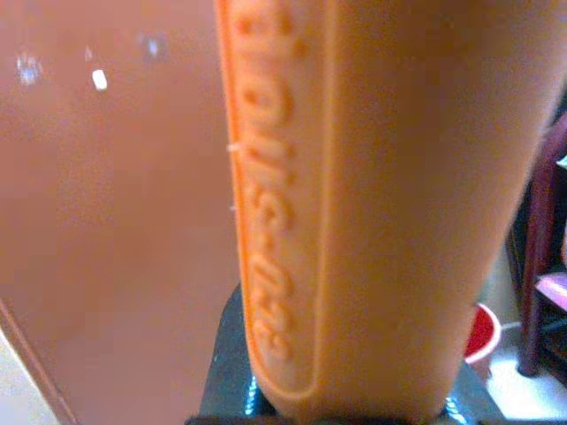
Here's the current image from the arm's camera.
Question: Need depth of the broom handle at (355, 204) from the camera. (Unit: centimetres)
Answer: 4.9 cm.

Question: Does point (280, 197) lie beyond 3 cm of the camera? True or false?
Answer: True.

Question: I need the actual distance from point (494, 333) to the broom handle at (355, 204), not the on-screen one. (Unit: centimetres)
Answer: 93.0 cm.

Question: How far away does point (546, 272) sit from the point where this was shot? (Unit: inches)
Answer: 33.9 in.

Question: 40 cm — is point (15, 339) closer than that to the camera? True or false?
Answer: False.

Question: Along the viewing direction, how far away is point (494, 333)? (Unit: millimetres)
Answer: 806 mm.

